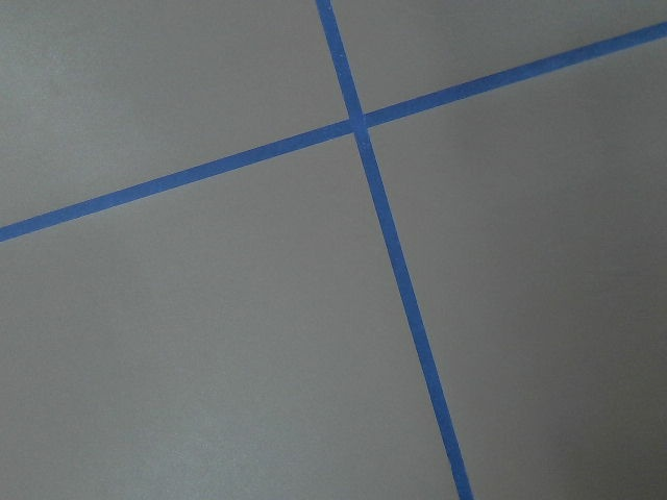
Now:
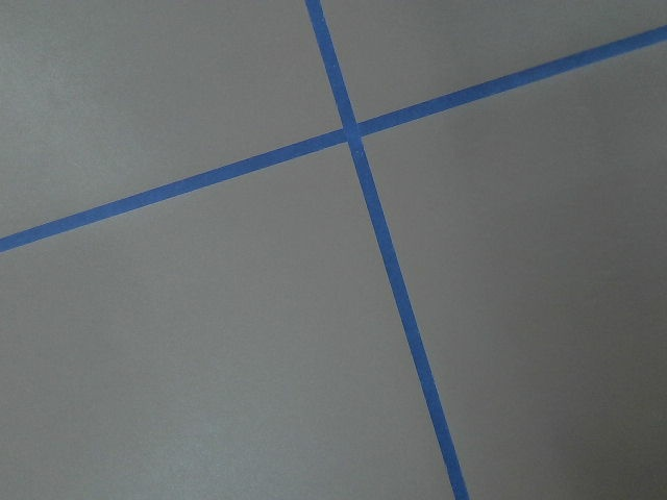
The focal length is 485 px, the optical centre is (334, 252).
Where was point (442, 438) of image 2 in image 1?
[446, 434]
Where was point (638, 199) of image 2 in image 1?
[648, 194]
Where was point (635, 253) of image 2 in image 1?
[643, 249]
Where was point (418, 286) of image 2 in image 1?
[423, 281]
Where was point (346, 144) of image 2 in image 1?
[352, 135]
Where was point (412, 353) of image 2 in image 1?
[416, 348]
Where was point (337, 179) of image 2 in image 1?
[342, 171]
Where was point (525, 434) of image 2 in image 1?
[530, 431]
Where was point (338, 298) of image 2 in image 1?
[342, 292]
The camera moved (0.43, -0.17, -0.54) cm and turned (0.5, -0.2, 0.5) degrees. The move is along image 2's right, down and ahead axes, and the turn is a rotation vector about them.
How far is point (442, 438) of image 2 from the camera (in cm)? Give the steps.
Same point in image 1: (446, 434)
Lens distortion: small
With the camera's turn undone = (446, 434) rotated by (-0.5, 0.2, -0.5) degrees = (450, 438)
Shift in x = 450 - 442 = 8 px, too small to triangulate
Depth ≈ 35.7 cm
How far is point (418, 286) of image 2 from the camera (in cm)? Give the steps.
Same point in image 1: (423, 281)
Lens distortion: small
With the camera's turn undone = (423, 281) rotated by (-0.5, 0.2, -0.5) degrees = (425, 284)
Shift in x = 425 - 418 = 7 px, too small to triangulate
Depth ≈ 35.1 cm
